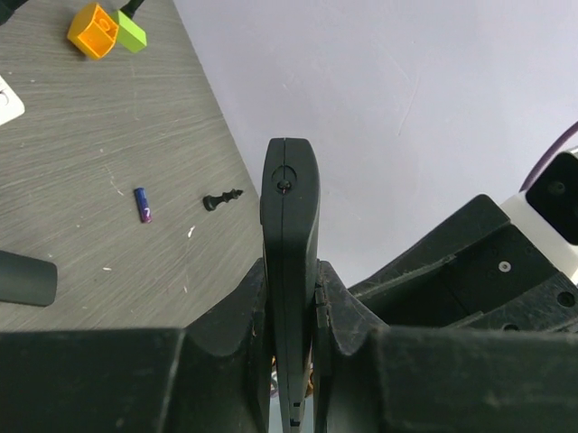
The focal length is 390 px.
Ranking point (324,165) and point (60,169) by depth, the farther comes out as point (324,165).
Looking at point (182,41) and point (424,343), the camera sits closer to point (424,343).
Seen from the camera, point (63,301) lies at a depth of 34.2 centimetres.
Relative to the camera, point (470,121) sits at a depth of 73.5 centimetres.
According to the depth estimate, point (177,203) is 54.8 centimetres from the camera.
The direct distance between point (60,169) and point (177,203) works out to 18.0 centimetres.
